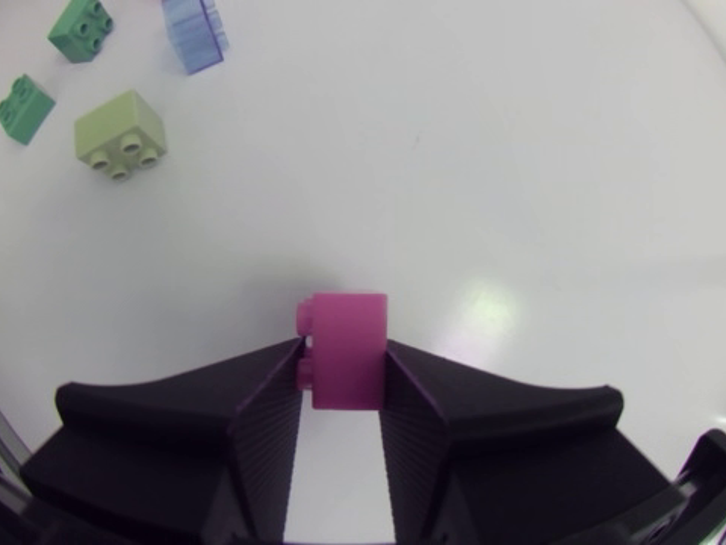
Estimate depth: the surface at [173, 230].
Answer: Roughly 12.8cm from the viewpoint.
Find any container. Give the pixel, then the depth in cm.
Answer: This photo doesn't show any container.
distance from camera to the surface at [313, 114]?
Answer: 13.7cm.
distance from camera to the stray brick at [345, 347]?
Answer: I'd estimate 8.8cm.
